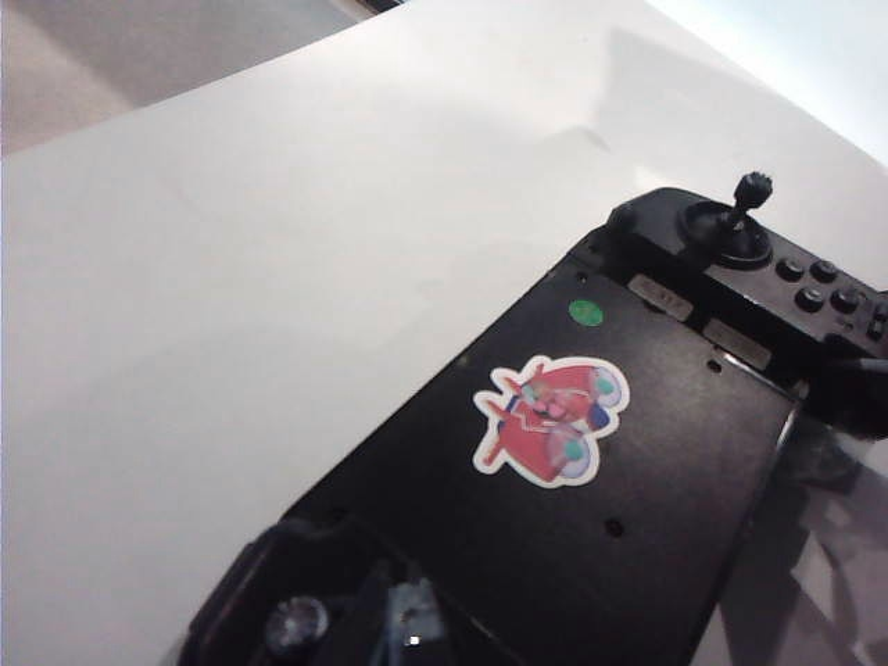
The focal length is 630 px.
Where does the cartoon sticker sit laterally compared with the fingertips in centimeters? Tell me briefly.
Taken left-right from the claw, the cartoon sticker is located 3.1cm right.
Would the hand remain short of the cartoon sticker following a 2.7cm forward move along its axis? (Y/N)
Y.
